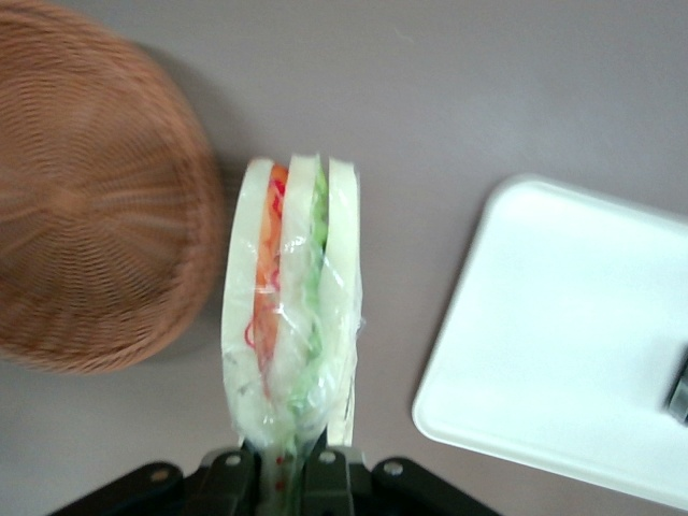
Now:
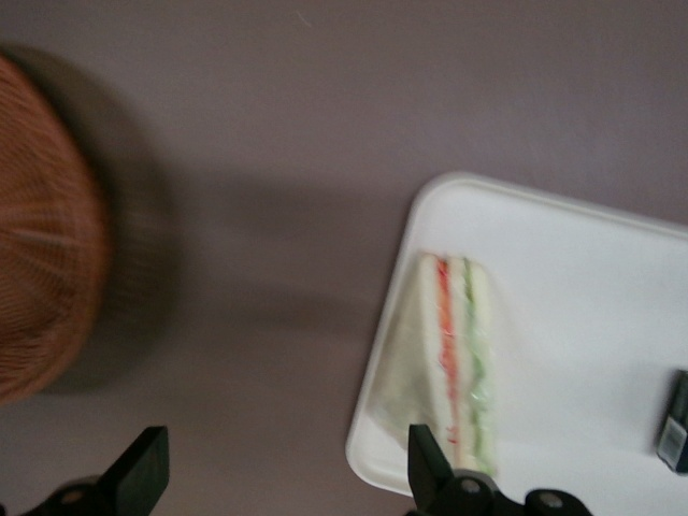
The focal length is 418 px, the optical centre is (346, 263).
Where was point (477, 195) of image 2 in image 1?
[542, 195]
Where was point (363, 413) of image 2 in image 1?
[428, 383]
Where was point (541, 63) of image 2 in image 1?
[604, 87]
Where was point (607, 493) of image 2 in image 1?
[625, 444]
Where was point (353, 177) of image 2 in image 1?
[437, 176]
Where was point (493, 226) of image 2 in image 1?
[553, 222]
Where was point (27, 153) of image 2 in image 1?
[140, 142]
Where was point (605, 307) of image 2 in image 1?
[637, 292]
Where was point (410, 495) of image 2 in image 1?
[463, 449]
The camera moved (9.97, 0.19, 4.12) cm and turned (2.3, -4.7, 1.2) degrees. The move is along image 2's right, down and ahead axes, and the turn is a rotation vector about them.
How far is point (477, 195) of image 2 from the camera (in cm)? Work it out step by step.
Match in image 1: (542, 195)
Lens distortion: small
Corrected for the turn = (542, 195) rotated by (-2.3, 4.7, -1.2) degrees = (583, 205)
Parallax in x = 583 - 477 = 106 px
Pixels from centre = 583 - 346 = 237 px
Depth = (focal length * move right - pixels from centre * move ahead) / parallax = (418 * 9.97 - 237 * 4.12) / 106 = (4167.46 - 976.44) / 106 = 3191.02 / 106 = 30.1 cm
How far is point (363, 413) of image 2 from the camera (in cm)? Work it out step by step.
Match in image 1: (428, 383)
Lens distortion: small
Corrected for the turn = (428, 383) rotated by (-2.3, 4.7, -1.2) degrees = (468, 402)
Parallax in x = 468 - 363 = 105 px
Pixels from centre = 468 - 346 = 122 px
Depth = (focal length * move right - pixels from centre * move ahead) / parallax = (418 * 9.97 - 122 * 4.12) / 105 = (4167.46 - 502.64) / 105 = 3664.82 / 105 = 34.9 cm
